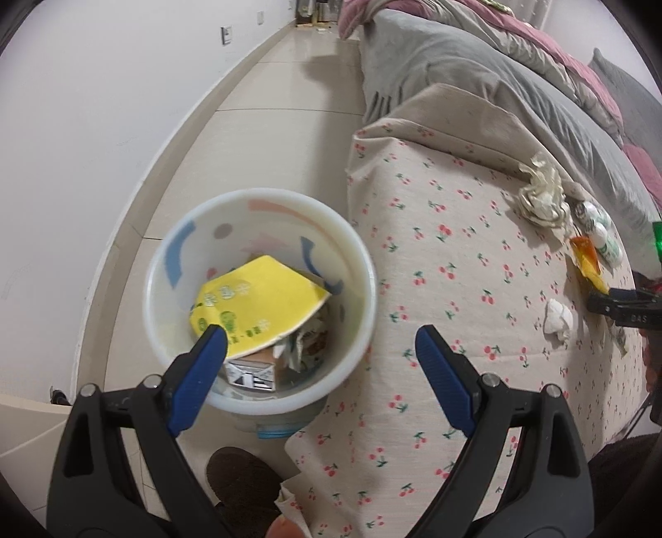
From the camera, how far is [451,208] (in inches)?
8.53

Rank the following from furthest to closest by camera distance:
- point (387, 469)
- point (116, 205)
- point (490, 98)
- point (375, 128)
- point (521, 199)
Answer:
1. point (116, 205)
2. point (375, 128)
3. point (521, 199)
4. point (490, 98)
5. point (387, 469)

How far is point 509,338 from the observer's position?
163 millimetres

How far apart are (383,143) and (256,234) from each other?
0.173 m

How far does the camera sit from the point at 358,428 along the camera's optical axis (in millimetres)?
148

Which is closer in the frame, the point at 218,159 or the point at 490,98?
the point at 490,98

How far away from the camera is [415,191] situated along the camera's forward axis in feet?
0.718

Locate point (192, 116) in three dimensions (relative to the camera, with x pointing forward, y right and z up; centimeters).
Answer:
(66.3, -42.3, 47.7)

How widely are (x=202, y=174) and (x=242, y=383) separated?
626 mm

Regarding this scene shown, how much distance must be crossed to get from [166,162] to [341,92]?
749 millimetres

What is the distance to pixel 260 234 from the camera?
271 mm

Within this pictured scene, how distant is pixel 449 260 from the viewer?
0.627 ft

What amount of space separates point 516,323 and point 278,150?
2.351ft

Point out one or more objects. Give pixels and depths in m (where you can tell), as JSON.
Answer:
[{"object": "white bin", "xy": [265, 195], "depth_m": 0.223}, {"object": "white wall", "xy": [104, 124]}, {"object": "yellow paper", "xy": [257, 306], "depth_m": 0.209}, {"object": "dark slipper", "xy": [244, 476]}]

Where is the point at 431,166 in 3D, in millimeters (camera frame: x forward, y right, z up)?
(238, 117, 100)

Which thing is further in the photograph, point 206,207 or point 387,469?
point 206,207

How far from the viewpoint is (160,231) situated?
21.76 inches

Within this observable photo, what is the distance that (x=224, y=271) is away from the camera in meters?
0.298
